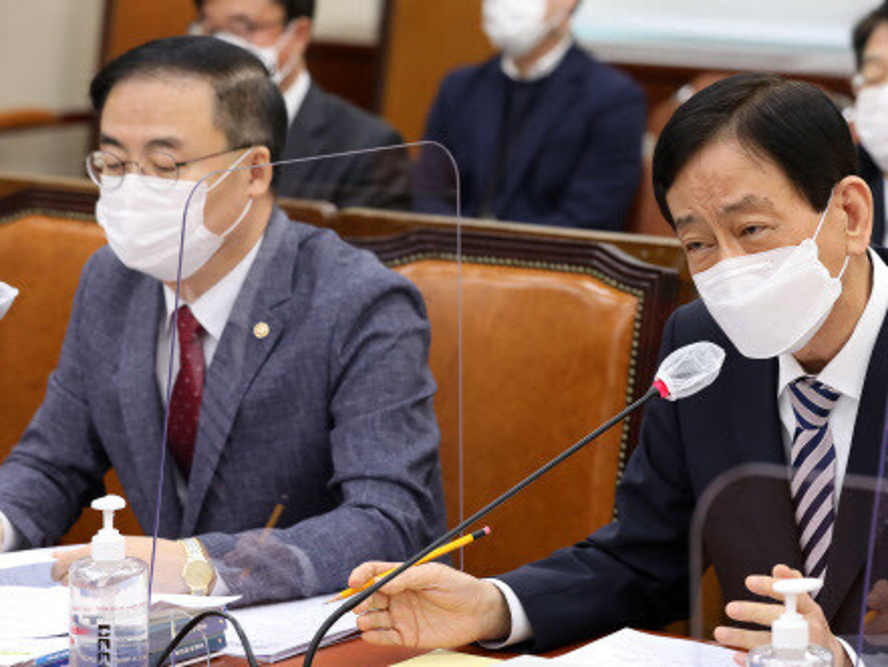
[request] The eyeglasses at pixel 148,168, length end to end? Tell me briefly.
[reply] About 15 centimetres.
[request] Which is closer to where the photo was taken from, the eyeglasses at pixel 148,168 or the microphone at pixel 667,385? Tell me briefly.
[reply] the microphone
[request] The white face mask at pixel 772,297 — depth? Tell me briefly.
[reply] Maybe 208 centimetres.
